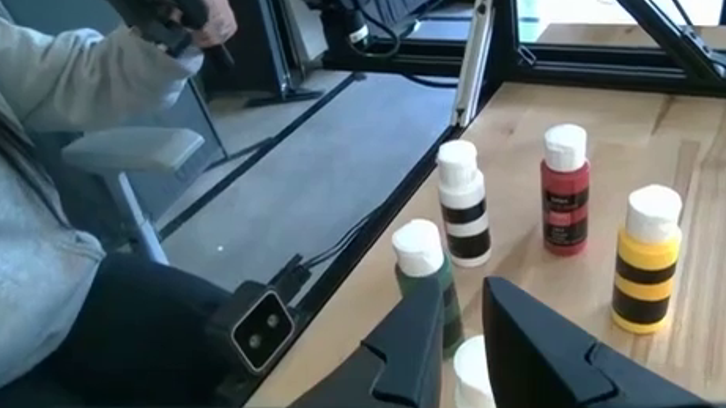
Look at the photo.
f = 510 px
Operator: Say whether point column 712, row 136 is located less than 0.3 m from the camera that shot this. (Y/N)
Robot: N
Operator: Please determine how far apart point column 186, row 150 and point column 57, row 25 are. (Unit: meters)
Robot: 1.203
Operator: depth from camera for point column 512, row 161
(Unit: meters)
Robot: 0.483
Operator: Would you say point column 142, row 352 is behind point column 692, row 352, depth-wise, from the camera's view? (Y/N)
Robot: Y
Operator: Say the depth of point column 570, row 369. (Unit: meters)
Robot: 0.062
